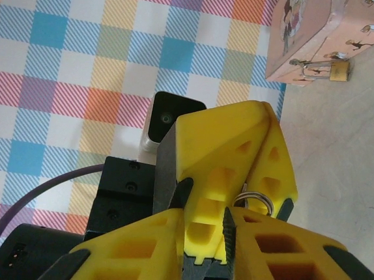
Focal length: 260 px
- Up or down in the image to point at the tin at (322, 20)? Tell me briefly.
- Up, toward the tin at (322, 20).
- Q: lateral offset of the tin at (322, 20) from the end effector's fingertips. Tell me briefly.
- Just about 16.0cm right.
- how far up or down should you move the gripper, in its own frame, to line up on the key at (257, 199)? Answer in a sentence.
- That's 0.5cm up, gripper frame.
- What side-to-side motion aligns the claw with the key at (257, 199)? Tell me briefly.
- Probably 1.9cm right.
